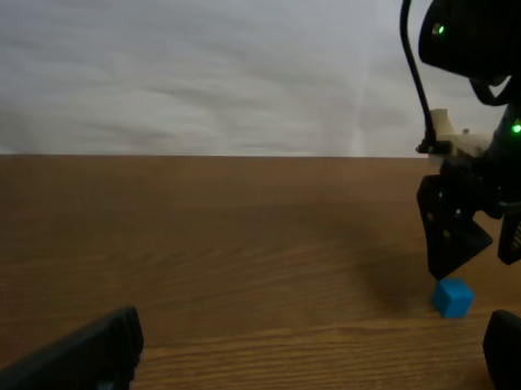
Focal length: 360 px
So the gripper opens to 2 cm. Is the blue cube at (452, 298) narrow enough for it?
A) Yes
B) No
B
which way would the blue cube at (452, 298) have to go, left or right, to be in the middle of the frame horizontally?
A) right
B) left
B
